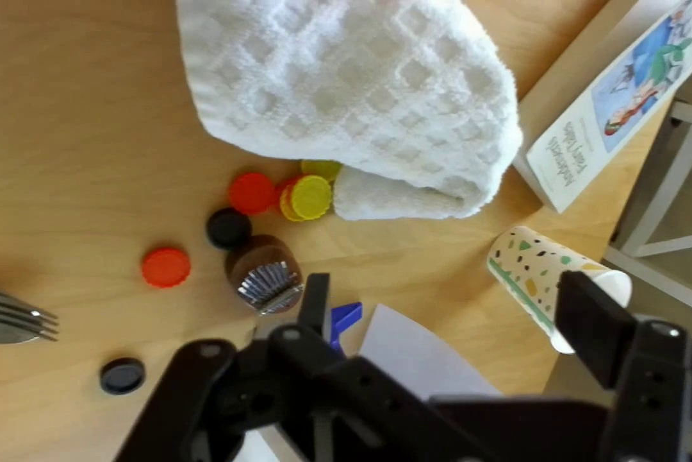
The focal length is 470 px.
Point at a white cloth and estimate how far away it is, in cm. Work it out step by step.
Location: (357, 83)
Endpoints: (196, 110), (518, 110)
Size in pixels = 518 − 196 = 322 px
Physical size ≈ 17.2 cm
Distance = focal length × physical size / size in pixels = 470 × 17.2 / 322 = 25.1 cm
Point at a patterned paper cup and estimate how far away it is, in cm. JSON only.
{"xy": [527, 272], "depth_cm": 45.4}
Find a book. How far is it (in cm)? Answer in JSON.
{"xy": [613, 108], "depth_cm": 42.3}
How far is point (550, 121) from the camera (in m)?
0.40
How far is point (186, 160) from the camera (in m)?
0.32
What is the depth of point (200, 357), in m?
0.11
